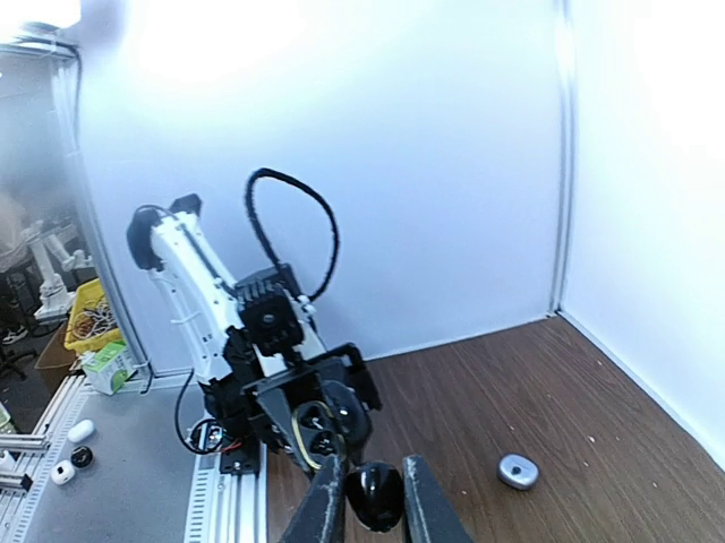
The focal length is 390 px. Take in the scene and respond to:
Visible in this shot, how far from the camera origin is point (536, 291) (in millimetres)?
900

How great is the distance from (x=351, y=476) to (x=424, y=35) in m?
0.738

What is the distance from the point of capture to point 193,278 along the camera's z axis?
1.396 ft

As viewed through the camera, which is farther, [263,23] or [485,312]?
[485,312]

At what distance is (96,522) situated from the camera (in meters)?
0.421

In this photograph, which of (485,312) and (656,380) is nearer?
(656,380)

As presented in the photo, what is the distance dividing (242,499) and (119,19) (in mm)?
848

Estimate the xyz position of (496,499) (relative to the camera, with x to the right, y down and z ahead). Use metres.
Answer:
(0.184, 0.329, 0.461)

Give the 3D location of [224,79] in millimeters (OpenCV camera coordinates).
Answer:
(-252, -334, 590)

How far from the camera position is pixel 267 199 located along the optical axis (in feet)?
2.268

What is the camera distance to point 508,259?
84.6cm

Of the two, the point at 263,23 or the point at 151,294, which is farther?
the point at 151,294

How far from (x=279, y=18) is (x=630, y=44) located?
0.639 m

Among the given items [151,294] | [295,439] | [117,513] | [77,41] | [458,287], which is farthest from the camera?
[458,287]

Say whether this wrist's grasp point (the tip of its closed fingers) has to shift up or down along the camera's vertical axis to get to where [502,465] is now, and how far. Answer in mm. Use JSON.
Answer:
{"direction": "down", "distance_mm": 232}

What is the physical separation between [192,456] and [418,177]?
671 millimetres

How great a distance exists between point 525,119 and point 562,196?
0.671ft

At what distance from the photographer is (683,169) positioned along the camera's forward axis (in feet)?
1.545

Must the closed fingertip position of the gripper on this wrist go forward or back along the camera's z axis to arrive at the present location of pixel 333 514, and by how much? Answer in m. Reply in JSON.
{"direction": "back", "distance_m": 0.028}

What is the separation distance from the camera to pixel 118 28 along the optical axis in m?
0.500

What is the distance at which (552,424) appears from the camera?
56.7 cm

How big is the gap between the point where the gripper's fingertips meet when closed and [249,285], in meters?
0.182

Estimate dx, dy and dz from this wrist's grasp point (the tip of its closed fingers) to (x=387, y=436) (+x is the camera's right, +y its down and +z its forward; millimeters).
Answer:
(32, 225, 512)

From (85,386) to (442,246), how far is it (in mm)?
924

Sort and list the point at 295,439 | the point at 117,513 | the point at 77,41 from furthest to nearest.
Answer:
the point at 77,41 > the point at 117,513 > the point at 295,439

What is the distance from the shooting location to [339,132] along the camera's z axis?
2.198 ft

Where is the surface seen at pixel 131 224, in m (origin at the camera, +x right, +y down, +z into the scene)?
(-0.322, -0.061, 0.456)
